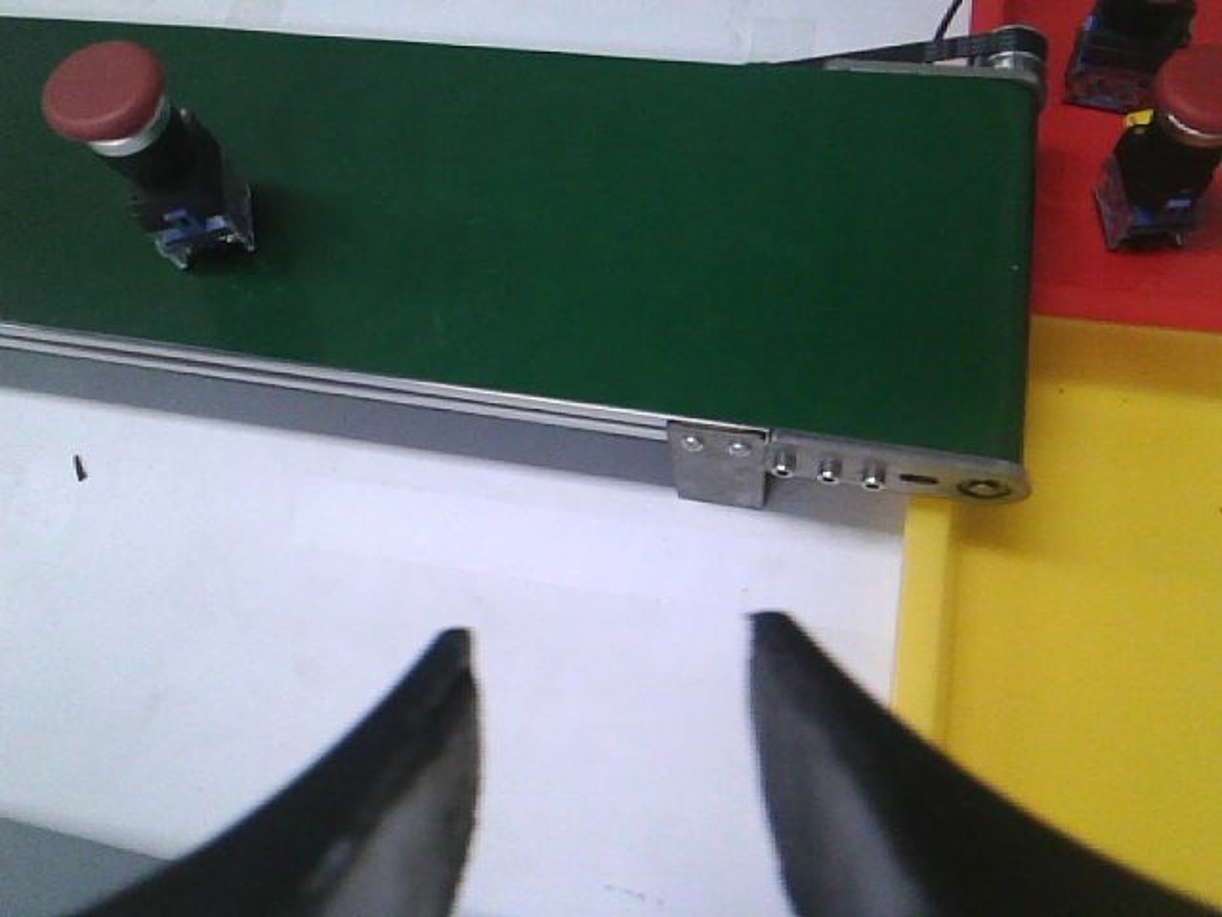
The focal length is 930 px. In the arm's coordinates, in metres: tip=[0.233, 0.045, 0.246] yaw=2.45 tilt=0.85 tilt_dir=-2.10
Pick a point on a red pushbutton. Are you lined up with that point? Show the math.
Red pushbutton: pixel (104, 94)
Where the gripper would land if it went straight down: (749, 833)
Gap right in the picture ≈ -0.166 m
Gap up in the picture ≈ 0.203 m
Picture right, in the arm's axes = (cos(yaw), sin(yaw)) = (cos(2.45), sin(2.45)) = (-0.770, 0.638)
Picture up, in the arm's axes = (-sin(yaw), cos(yaw)) = (-0.638, -0.770)
Move = gap right × picture right + gap up × picture up = -0.166 × (-0.770, 0.638) + 0.203 × (-0.638, -0.770) = (-0.002, -0.262) m
Target = tip + move = (0.233, 0.045) + (-0.002, -0.262) = (0.231, -0.217) m
Distance to move = √((-0.002)² + (-0.262)²) = 0.262 m
Lined up (within 0.02 m)? 0.262 ≥ 0.02, so no
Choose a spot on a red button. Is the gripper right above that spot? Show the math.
Red button: pixel (1190, 77)
Where the gripper would land if it went straight down: (749, 833)
Gap right in the picture ≈ 0.173 m
Gap up in the picture ≈ 0.220 m
Picture right, in the arm's axes = (cos(yaw), sin(yaw)) = (cos(2.45), sin(2.45)) = (-0.770, 0.638)
Picture up, in the arm's axes = (-sin(yaw), cos(yaw)) = (-0.638, -0.770)
Move = gap right × picture right + gap up × picture up = 0.173 × (-0.770, 0.638) + 0.220 × (-0.638, -0.770) = (-0.274, -0.059) m
Target = tip + move = (0.233, 0.045) + (-0.274, -0.059) = (-0.041, -0.014) m
Distance to move = √((-0.274)² + (-0.059)²) = 0.280 m
Lined up (within 0.02 m)? 0.280 ≥ 0.02, so no
